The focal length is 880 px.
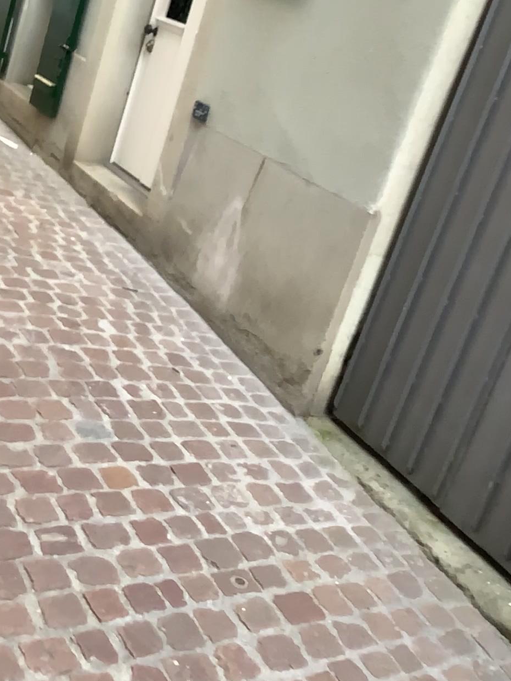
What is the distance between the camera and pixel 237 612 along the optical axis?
204cm

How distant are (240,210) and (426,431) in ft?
4.02

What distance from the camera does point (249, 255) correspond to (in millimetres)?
3418

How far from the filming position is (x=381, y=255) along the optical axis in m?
2.95

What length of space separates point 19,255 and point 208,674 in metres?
2.20

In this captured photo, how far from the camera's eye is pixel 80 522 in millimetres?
2134

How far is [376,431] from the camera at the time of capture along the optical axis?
293 cm

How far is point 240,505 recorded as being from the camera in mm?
2462

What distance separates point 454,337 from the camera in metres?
2.70

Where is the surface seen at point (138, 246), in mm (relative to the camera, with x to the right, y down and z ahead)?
(-555, -446, 4173)

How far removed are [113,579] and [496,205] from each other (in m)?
1.52

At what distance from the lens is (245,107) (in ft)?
11.5

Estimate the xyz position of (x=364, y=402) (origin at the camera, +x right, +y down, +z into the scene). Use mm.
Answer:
(369, 209, 2982)

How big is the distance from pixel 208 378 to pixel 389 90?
1.18m

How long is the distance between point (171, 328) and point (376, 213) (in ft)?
3.27

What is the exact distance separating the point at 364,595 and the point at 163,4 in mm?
3438

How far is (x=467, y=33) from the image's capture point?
8.90 ft

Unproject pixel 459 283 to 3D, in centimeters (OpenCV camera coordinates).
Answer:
(63, -18, 270)
